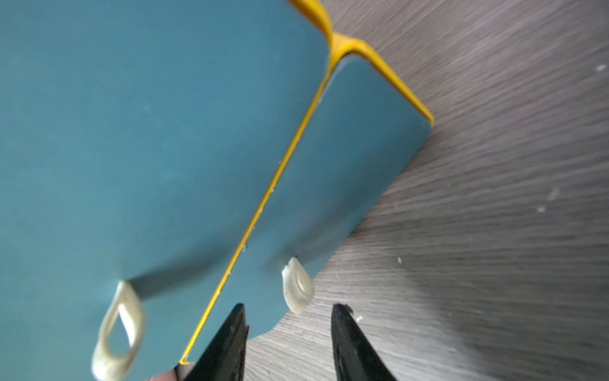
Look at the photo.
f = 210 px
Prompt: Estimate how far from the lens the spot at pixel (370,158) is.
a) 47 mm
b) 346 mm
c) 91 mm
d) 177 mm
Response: c) 91 mm

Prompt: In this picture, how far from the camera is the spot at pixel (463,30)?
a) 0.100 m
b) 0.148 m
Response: a) 0.100 m

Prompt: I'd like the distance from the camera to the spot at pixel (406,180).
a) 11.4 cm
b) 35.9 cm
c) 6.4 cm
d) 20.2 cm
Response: a) 11.4 cm

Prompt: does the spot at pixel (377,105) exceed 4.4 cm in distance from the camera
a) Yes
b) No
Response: a) Yes

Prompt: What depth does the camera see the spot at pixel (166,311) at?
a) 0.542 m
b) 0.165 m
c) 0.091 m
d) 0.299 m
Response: c) 0.091 m

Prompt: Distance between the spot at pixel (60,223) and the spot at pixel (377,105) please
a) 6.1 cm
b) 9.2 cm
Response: b) 9.2 cm

